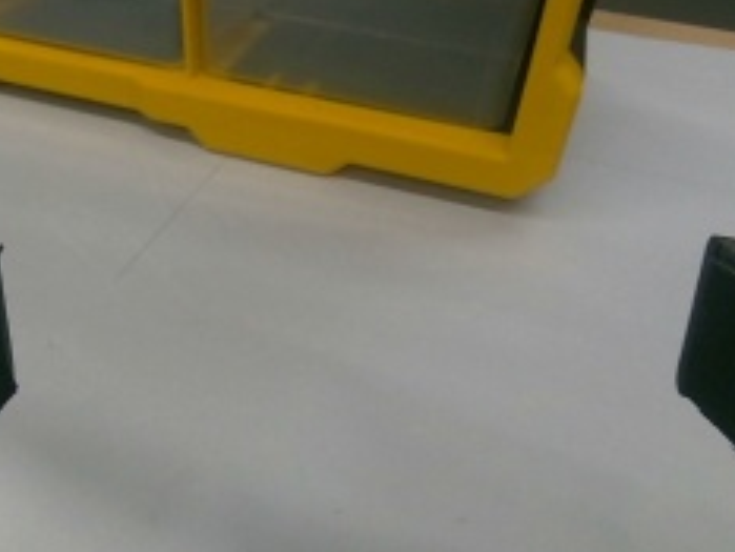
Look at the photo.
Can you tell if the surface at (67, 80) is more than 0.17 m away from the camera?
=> yep
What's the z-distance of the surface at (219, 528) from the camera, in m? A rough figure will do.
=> 0.15 m
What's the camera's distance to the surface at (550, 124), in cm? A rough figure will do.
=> 22 cm
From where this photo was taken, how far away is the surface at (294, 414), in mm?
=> 171 mm
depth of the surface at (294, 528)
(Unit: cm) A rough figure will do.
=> 15 cm
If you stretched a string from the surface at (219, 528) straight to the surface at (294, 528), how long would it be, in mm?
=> 16 mm
